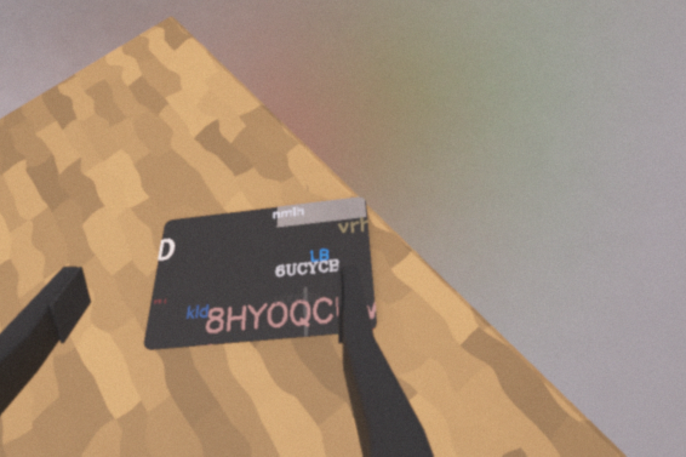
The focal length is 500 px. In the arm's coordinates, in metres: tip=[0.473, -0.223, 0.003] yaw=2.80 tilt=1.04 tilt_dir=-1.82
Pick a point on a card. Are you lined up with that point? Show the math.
Card: pixel (257, 274)
Spot straight below the gripper: (271, 347)
Error right in the image ≈ -0.007 m
Error up in the image ≈ 0.027 m
Image right, in the arm's axes = (cos(yaw), sin(yaw)) = (cos(2.80), sin(2.80)) = (-0.942, 0.335)
Image up, in the arm's axes = (-sin(yaw), cos(yaw)) = (-0.335, -0.942)
Move = error right × image right + error up × image up = -0.007 × (-0.942, 0.335) + 0.027 × (-0.335, -0.942) = (-0.002, -0.028) m
Target = tip + move = (0.473, -0.223) + (-0.002, -0.028) = (0.471, -0.251) m
Distance to move = √((-0.002)² + (-0.028)²) = 0.028 m
Lined up (within 0.02 m)? 0.028 ≥ 0.02, so no
